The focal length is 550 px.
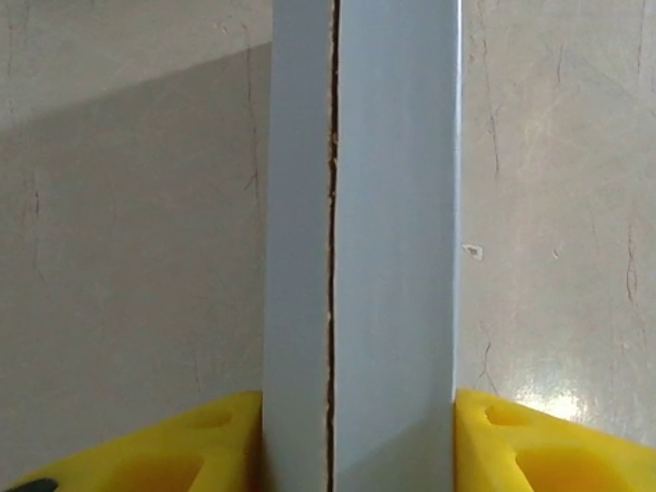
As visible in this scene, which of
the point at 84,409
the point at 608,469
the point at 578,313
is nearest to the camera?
the point at 608,469

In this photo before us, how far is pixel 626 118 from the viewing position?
0.23m

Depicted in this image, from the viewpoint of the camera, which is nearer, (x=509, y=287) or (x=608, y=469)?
(x=608, y=469)

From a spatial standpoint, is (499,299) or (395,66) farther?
(499,299)

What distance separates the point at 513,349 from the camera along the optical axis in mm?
219

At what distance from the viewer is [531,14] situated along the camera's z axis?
8.98 inches

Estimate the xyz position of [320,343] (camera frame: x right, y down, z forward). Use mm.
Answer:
(-1, 14, 77)

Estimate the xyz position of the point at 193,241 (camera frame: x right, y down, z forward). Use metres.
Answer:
(-0.050, -0.002, 0.208)

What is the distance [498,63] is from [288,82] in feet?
0.56

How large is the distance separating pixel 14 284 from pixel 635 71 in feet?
0.88

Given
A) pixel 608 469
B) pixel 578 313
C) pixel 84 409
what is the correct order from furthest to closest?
pixel 578 313 → pixel 84 409 → pixel 608 469

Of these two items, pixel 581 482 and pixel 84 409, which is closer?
pixel 581 482

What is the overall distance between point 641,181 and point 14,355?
0.26 m

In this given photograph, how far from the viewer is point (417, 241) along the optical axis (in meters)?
0.08

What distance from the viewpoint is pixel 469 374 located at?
216mm

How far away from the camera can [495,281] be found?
8.65 inches

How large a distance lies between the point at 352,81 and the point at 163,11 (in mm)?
163

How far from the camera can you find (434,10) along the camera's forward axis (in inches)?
3.23

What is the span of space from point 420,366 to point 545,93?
0.19 m

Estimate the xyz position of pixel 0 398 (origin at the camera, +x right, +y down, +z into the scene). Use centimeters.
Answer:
(-11.5, 5.3, 19.8)

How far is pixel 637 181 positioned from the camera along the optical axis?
0.751 feet

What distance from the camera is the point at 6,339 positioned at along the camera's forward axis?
0.654ft
